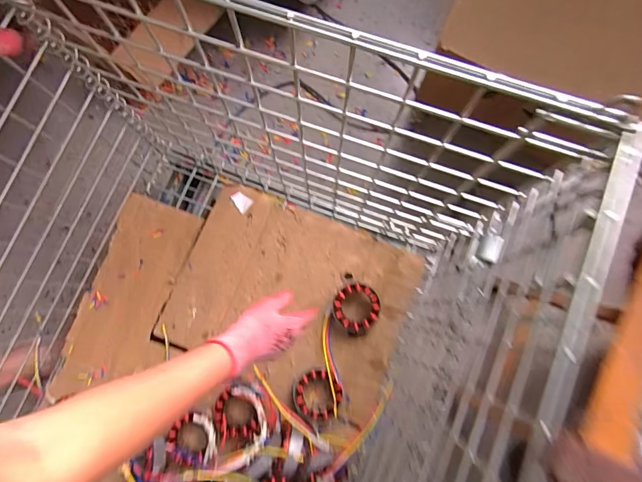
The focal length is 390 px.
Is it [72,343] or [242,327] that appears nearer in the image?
[242,327]

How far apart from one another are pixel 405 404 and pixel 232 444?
1.003ft

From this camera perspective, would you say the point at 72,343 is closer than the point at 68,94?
No

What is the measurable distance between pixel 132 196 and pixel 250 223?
235mm

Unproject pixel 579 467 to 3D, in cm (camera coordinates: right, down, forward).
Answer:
(11.9, 10.4, 17.8)

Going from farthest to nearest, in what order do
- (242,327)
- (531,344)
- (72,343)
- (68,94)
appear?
(72,343) > (68,94) > (242,327) > (531,344)

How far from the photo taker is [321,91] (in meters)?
0.922

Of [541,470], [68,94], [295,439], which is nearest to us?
[541,470]

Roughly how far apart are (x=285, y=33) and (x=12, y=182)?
0.720m

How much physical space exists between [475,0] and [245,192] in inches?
19.57

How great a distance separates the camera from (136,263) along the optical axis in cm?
74.7

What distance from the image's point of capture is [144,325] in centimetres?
73.0

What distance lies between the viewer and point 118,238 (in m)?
0.748

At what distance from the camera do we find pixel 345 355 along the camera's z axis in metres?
0.712

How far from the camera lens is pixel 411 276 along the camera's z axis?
2.363 feet

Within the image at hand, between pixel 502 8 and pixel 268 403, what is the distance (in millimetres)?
716

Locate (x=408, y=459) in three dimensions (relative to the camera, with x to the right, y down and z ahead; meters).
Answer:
(0.108, 0.270, 0.476)

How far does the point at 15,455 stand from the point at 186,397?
130 mm

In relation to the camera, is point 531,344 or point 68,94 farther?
point 68,94

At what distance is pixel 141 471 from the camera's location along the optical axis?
594 millimetres

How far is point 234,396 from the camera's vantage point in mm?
656

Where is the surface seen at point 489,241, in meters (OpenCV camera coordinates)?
(0.217, 0.000, 0.497)

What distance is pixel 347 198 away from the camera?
0.920 metres
